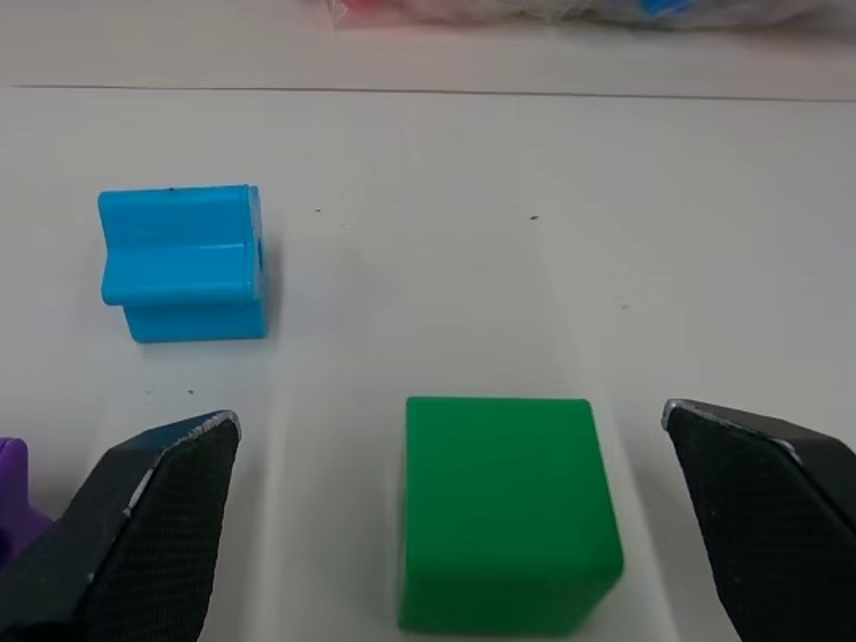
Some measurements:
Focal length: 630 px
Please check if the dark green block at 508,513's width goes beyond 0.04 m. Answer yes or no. no
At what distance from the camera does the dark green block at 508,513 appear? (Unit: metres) 0.085 m
